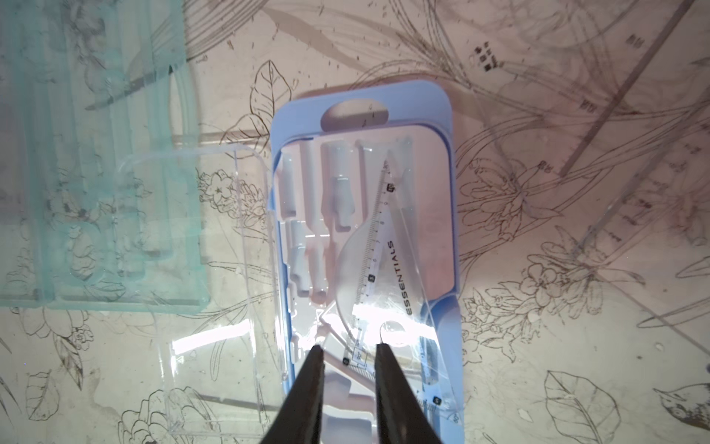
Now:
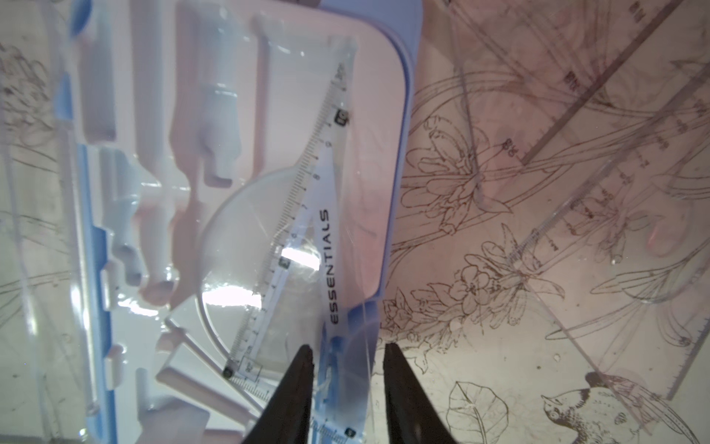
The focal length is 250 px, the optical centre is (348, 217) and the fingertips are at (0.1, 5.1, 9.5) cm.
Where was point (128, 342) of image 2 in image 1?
[301, 332]
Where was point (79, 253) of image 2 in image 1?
[277, 280]
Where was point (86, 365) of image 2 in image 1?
[278, 350]
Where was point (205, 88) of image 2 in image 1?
[333, 179]
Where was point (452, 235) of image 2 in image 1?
[511, 241]
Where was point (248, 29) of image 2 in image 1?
[353, 146]
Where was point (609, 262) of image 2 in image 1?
[688, 246]
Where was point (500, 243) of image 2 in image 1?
[559, 242]
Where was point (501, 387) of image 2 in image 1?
[601, 378]
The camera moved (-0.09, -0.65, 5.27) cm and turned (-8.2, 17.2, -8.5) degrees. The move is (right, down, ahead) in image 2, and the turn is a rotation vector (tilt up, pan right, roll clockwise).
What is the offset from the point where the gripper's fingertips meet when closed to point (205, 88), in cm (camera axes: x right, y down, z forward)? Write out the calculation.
Same point in image 1: (333, 179)
Lens distortion: small
Corrected for the turn = (333, 179) rotated by (8.2, -17.2, 8.5) degrees = (262, 129)
Shift in x = 262 - 205 = 57 px
Pixels from centre = 262 - 348 = -86 px
Depth = (focal length · move right - pixels from centre · move ahead) / shift = (250 · (-0.09) - (-86) · 5.27) / 57 = (-22.5 - (-453.22)) / 57 = 430.72 / 57 = 7.6 cm
Right of the camera ≈ -4.3 cm
Down from the camera ≈ -3.6 cm
Offset = (right, down, depth) - fingertips = (-4.3, -3.6, 7.6) - (0.1, 5.1, 9.5) = (-4.4, -8.7, -1.9) cm
Between the fingers? no
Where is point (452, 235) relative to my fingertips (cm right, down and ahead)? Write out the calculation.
Same point in image 1: (511, 241)
Lens distortion: small
Corrected for the turn = (511, 241) rotated by (8.2, -17.2, 8.5) degrees = (417, 220)
Shift in x = 417 - 452 = -35 px
Pixels from centre = 417 - 348 = 69 px
Depth = (focal length · move right - pixels from centre · move ahead) / shift = (250 · (-0.09) - 69 · 5.27) / (-35) = (-22.5 - 363.63) / (-35) = -386.13 / (-35) = 11.0 cm
Right of the camera = (x - centre x) · depth / focal length = (452 - 348) · 11.0 / 250 = 4.6 cm
Down from the camera = (y - centre y) · depth / focal length = (235 - 217) · 11.0 / 250 = 0.8 cm
Offset = (right, down, depth) - fingertips = (4.6, 0.8, 11.0) - (0.1, 5.1, 9.5) = (4.5, -4.3, 1.5) cm
Between the fingers? no
